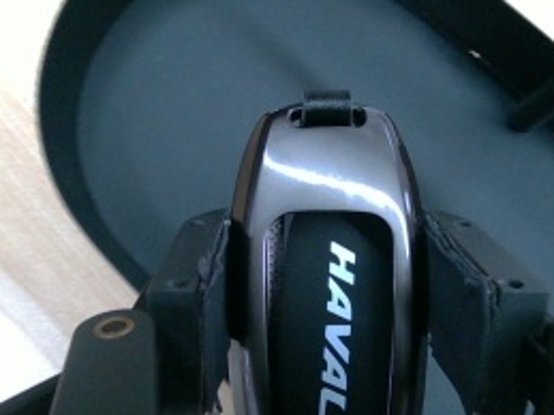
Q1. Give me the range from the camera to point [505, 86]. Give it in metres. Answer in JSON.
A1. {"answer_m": 0.181}

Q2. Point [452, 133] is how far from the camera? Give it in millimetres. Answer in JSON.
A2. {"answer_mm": 180}

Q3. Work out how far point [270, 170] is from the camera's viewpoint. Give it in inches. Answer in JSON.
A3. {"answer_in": 3.5}

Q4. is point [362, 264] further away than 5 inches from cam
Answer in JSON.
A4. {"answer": false}

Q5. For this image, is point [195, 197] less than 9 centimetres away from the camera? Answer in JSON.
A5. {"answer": false}

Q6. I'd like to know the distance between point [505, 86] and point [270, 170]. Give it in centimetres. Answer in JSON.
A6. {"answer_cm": 13.6}

